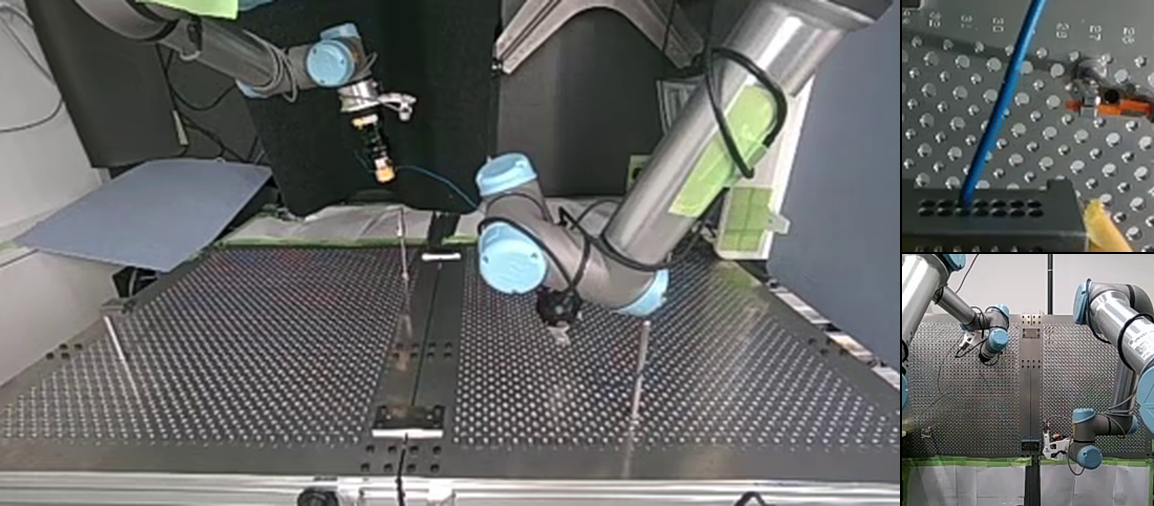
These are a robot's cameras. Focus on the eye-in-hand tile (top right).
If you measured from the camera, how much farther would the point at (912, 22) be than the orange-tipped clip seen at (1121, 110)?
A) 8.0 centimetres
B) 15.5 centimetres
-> B) 15.5 centimetres
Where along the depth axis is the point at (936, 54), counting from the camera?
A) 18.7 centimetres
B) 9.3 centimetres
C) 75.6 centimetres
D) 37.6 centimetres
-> D) 37.6 centimetres
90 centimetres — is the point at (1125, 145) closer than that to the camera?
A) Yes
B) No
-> A) Yes
